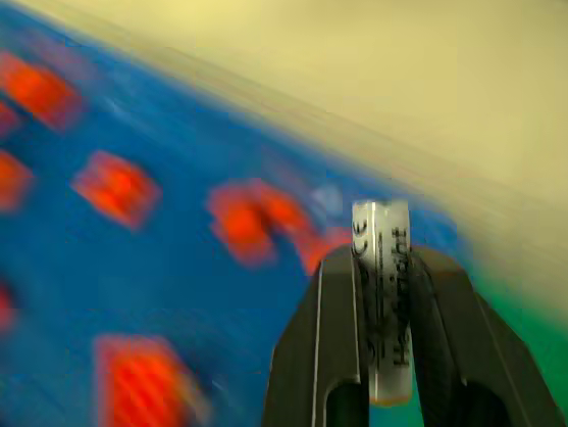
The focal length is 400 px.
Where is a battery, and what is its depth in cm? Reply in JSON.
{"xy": [382, 289], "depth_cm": 8.9}
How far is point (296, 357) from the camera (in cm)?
6.1
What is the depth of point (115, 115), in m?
0.253
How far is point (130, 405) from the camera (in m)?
0.184
